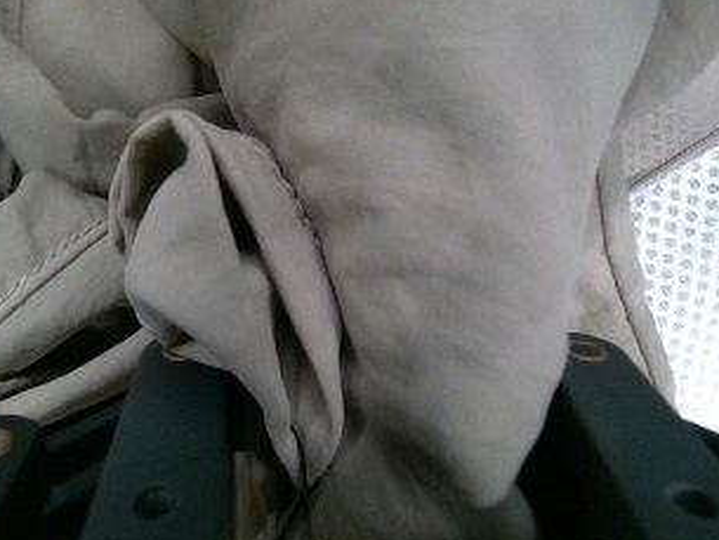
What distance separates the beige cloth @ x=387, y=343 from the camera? 6.4 centimetres.
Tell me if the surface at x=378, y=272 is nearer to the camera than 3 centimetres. No.
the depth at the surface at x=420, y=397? 6.2 centimetres.
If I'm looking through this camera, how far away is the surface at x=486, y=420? 6.1 centimetres.
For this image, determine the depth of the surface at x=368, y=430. 6.8 centimetres.
